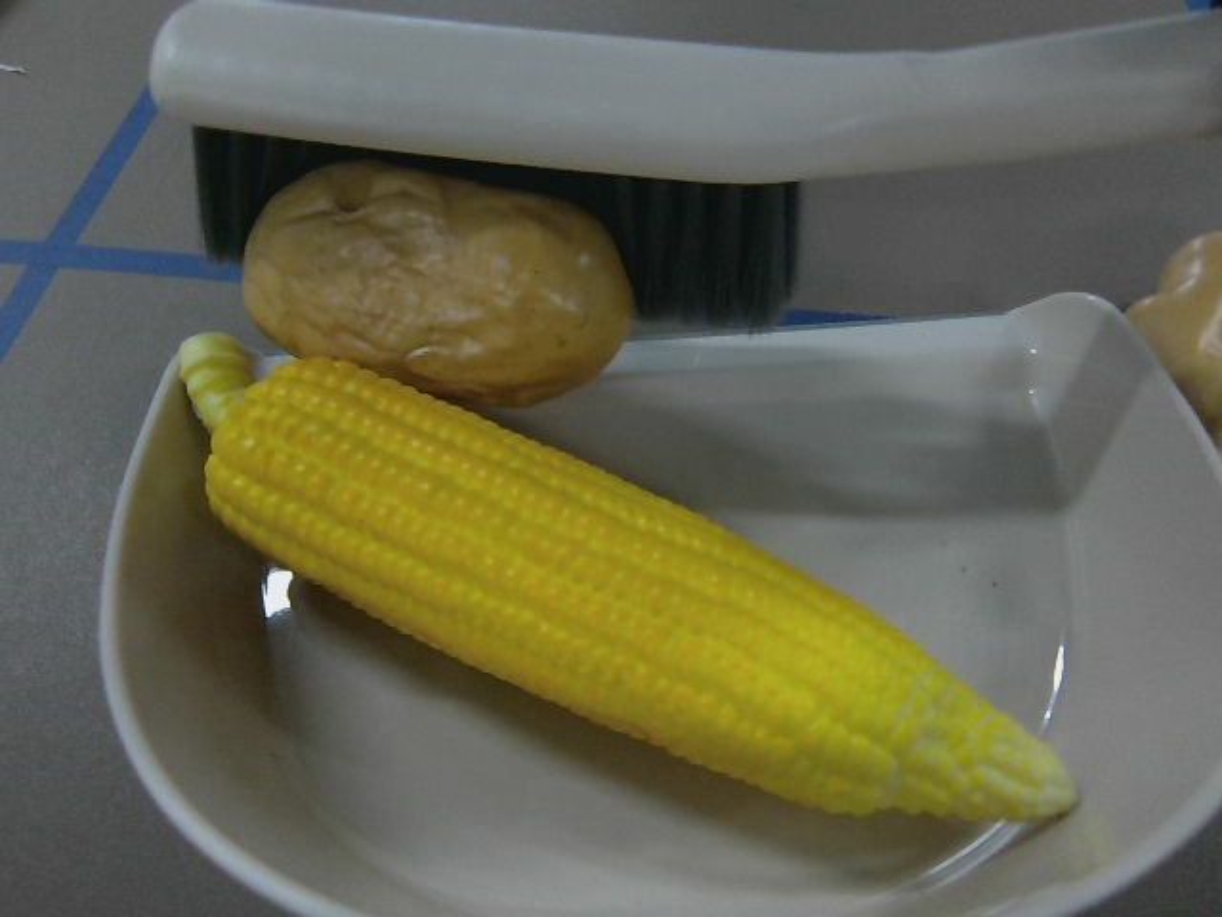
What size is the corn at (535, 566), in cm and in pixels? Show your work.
Actual size ≈ 18.6 cm
Edges: (215, 421), (1067, 808)
Size in the image = √((1067 - 215)² + (808 - 421)²) = 936 px
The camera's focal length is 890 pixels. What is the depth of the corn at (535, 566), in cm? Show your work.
Distance from the camera = focal length · actual size / size in the image = 890 · 18.6 / 936 = 17.7 cm
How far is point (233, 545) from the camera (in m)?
0.211
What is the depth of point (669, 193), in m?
0.193
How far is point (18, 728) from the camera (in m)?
0.198
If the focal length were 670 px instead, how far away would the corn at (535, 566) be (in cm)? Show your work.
Distance from the camera = focal length · actual size / size in the image = 670 · 18.6 / 936 = 13.3 cm
